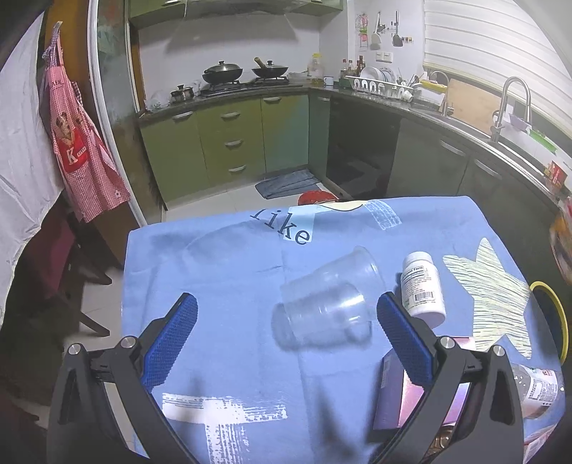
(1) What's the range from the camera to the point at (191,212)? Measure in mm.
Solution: 1572 mm
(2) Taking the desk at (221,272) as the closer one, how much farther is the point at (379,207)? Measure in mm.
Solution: 55 mm
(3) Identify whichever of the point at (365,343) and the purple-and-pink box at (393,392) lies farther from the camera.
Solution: The point at (365,343)
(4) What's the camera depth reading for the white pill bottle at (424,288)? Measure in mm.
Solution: 184 mm
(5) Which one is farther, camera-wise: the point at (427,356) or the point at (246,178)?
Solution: The point at (246,178)
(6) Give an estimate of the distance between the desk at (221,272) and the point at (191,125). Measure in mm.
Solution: 1409 mm
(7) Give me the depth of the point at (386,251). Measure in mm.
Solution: 277 mm
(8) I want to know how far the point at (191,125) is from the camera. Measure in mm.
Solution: 1278 mm
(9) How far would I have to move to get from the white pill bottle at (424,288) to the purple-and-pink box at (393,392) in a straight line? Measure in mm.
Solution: 108 mm
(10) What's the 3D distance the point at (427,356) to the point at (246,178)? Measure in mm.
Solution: 1800 mm
